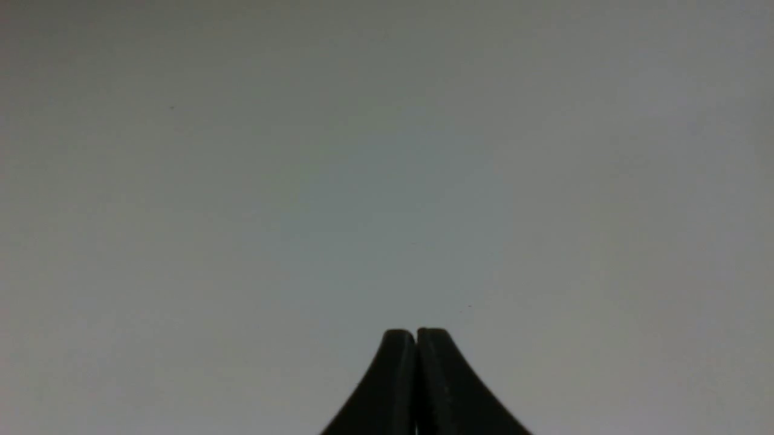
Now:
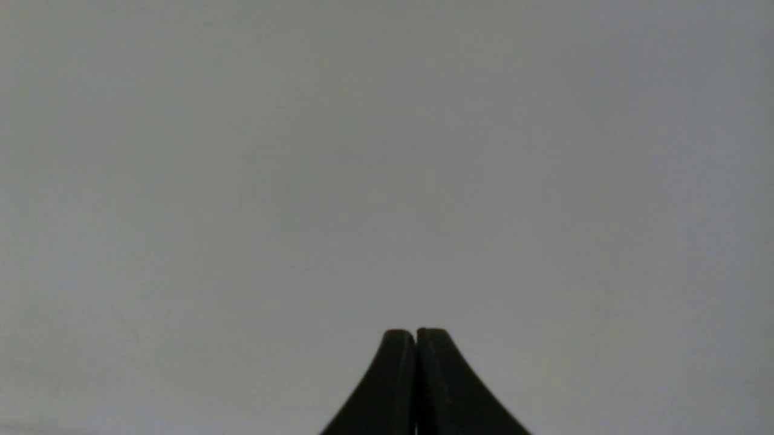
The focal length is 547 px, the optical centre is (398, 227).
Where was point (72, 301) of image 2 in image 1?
out of view
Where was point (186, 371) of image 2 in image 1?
out of view
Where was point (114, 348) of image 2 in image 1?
out of view
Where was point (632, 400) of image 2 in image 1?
out of view
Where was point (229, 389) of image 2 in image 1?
out of view
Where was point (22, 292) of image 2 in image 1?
out of view
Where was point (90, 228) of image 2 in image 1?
out of view
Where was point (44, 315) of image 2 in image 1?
out of view
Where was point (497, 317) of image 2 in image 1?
out of view
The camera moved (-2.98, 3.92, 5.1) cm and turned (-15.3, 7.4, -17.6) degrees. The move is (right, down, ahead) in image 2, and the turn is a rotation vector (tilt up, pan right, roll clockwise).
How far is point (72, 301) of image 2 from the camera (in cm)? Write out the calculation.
In image 1: out of view, so can't triangulate
Depth by eye ≈ 80.8 cm
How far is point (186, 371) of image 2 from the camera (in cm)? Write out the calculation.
In image 1: out of view, so can't triangulate
Depth by eye ≈ 82.6 cm
